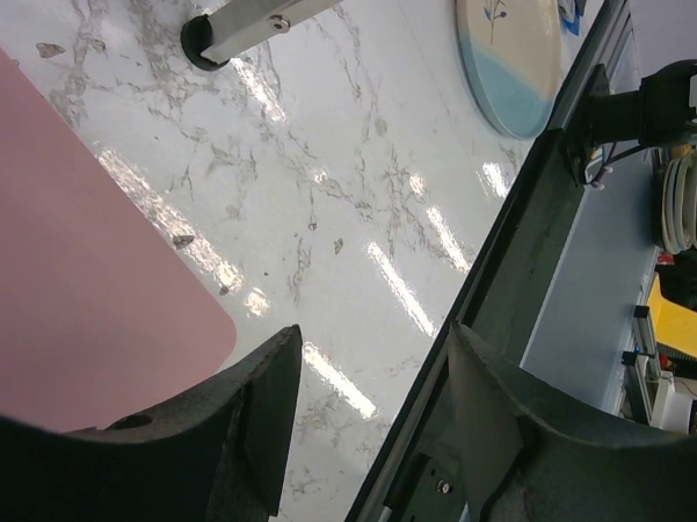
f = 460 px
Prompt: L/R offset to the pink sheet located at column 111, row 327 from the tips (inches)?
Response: 4 to the left

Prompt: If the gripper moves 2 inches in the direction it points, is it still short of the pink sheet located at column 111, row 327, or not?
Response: no

